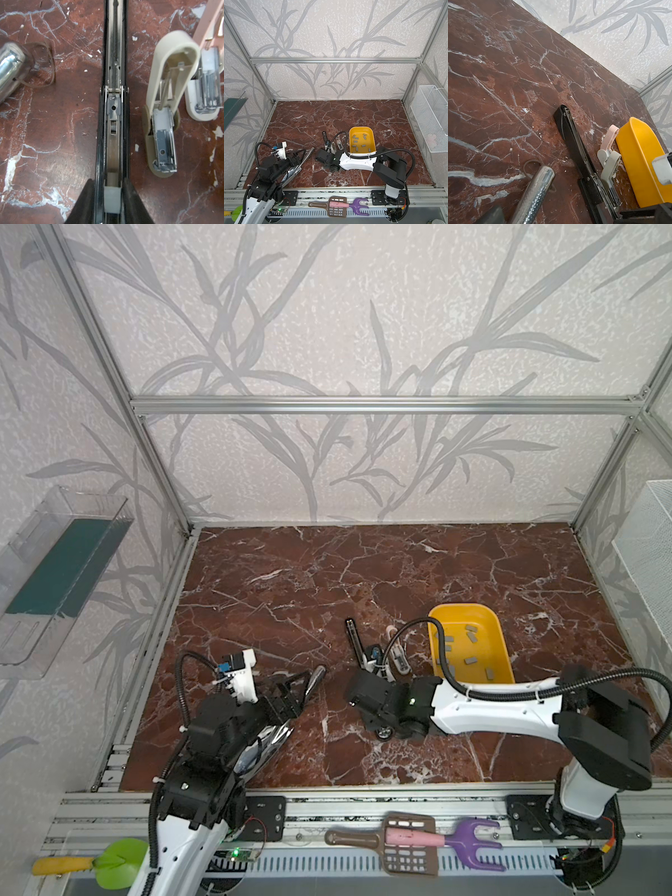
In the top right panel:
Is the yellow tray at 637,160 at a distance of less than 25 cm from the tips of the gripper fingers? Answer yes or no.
no
